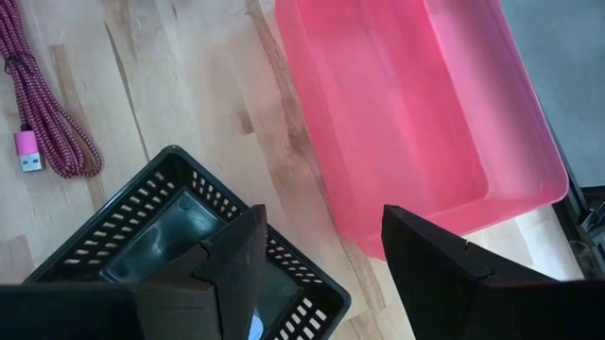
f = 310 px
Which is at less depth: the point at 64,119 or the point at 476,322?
the point at 476,322
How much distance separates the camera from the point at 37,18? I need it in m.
0.238 m
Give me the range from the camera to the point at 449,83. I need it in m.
0.320 m
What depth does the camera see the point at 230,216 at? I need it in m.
0.223 m
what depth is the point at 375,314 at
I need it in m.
0.256 m
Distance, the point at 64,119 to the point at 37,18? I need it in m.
0.089 m
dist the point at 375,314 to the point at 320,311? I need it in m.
0.072 m
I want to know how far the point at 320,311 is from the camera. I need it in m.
0.209 m
